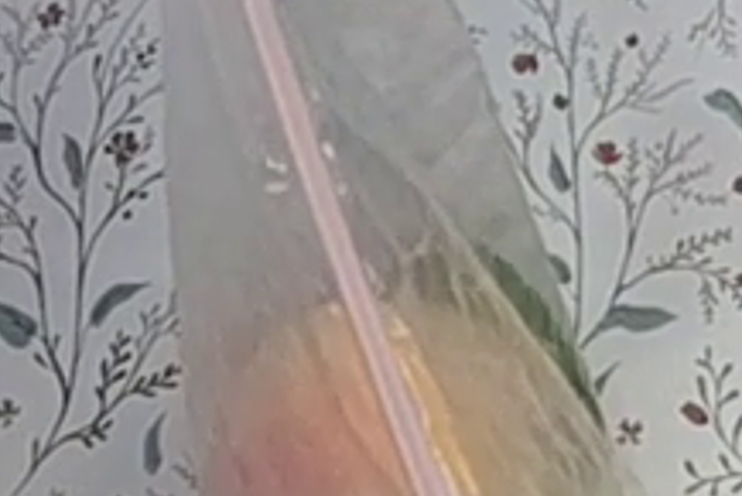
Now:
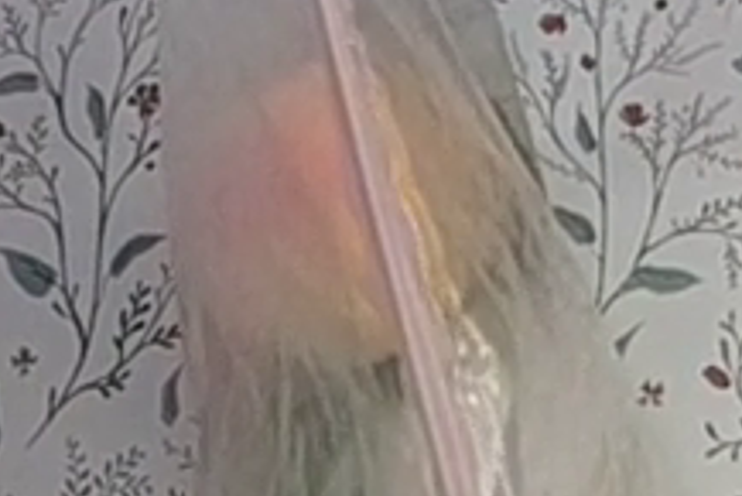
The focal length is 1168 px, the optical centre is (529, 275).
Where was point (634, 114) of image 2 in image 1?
[607, 152]
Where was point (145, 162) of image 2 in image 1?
[122, 211]
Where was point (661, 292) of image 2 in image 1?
[637, 330]
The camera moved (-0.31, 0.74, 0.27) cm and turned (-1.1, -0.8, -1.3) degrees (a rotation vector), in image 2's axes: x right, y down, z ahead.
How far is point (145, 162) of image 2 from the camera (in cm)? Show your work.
Same point in image 1: (122, 211)
Lens distortion: too large to triangulate
Depth by eye ≈ 46.0 cm
